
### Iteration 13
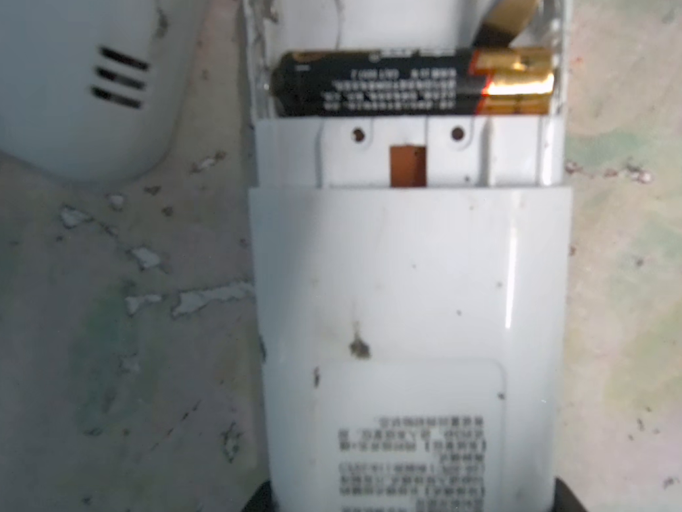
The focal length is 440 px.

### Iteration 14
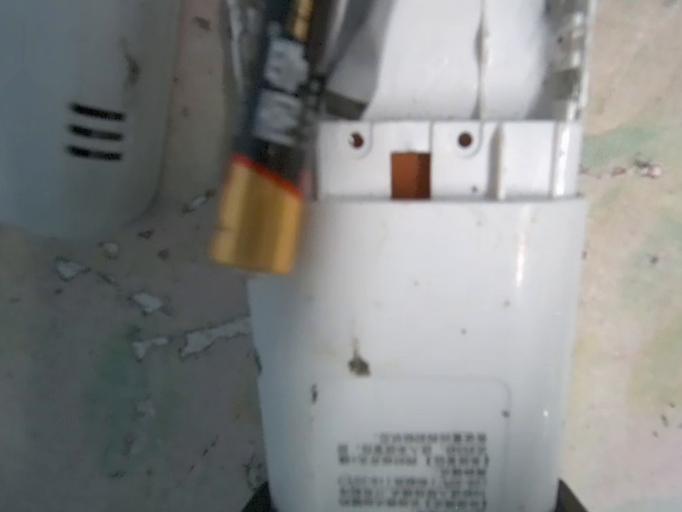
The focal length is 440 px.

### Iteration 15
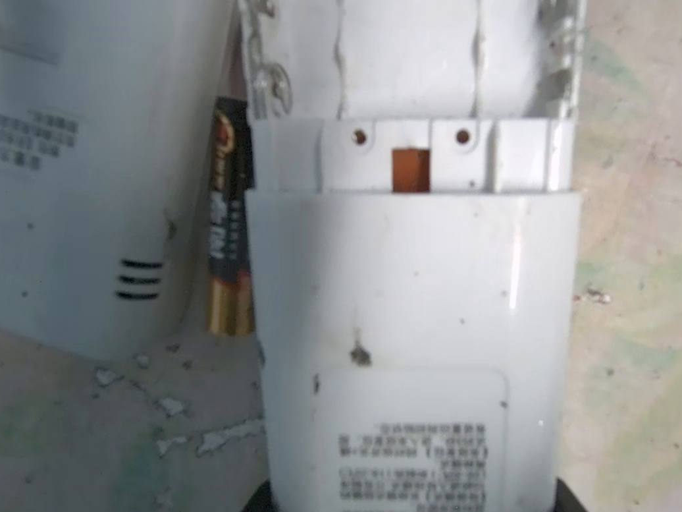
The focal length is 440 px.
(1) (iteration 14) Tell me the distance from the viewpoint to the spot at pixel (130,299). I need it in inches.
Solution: 3.8
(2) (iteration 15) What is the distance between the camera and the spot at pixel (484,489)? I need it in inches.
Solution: 2.9
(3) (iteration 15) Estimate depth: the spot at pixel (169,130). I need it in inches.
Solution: 3.3
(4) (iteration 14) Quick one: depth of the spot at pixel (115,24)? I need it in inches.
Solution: 2.7
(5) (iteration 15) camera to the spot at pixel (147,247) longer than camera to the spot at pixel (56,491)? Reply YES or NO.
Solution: NO
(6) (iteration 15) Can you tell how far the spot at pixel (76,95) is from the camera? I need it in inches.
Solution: 3.3
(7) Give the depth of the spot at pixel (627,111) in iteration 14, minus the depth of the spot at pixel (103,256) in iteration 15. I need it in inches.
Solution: -0.8
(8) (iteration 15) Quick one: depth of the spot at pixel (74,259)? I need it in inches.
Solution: 3.6
